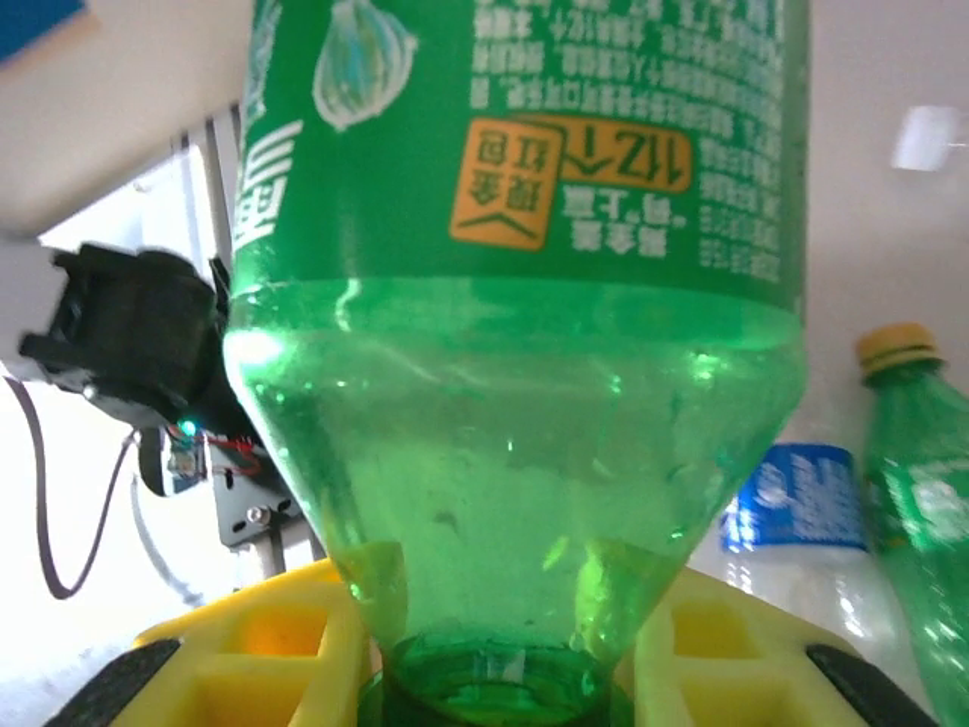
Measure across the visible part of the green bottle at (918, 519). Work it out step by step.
Real size ≈ 14.8 cm
Opposite edges: (910, 324), (926, 691)
Apparent size = sqrt((926 - 910)^2 + (691 - 324)^2) = 367 px
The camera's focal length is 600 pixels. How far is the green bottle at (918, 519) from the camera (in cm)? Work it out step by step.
Depth = focal length * real size / apparent size = 600 * 14.8 / 367 = 24.2 cm
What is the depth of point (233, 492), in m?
0.390
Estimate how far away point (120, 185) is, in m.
0.583
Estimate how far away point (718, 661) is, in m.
0.061
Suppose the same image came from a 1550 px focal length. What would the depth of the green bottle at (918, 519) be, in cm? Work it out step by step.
Depth = focal length * real size / apparent size = 1550 * 14.8 / 367 = 62.5 cm
